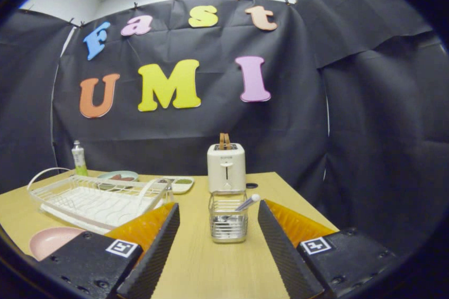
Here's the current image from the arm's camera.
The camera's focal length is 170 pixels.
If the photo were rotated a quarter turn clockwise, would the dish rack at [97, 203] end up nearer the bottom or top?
top

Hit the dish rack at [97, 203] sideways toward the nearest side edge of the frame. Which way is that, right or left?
left

